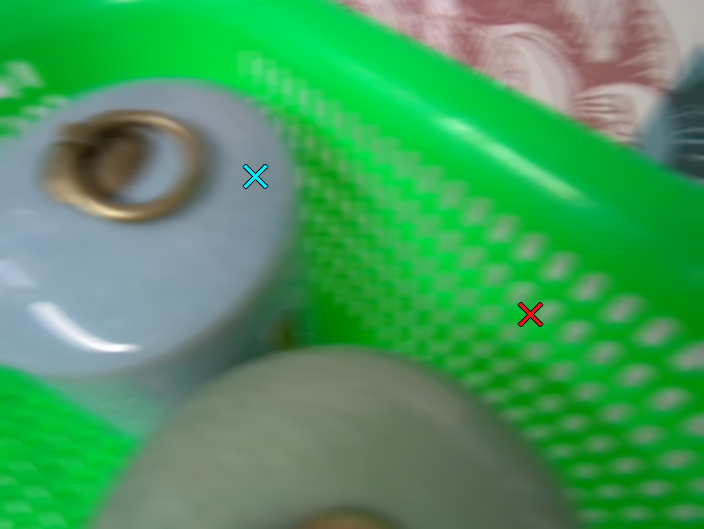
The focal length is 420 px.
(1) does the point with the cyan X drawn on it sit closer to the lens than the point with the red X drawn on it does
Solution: Yes
